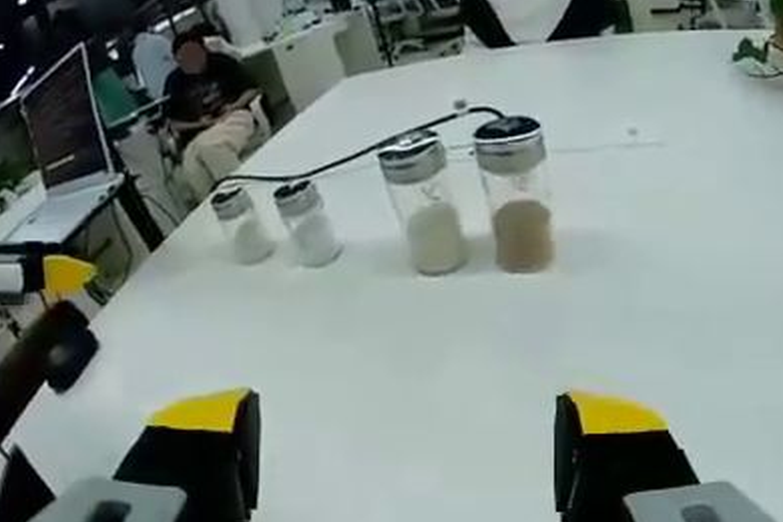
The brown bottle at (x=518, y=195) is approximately 1.9 inches in width.
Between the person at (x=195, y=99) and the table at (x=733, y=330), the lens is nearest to the table.
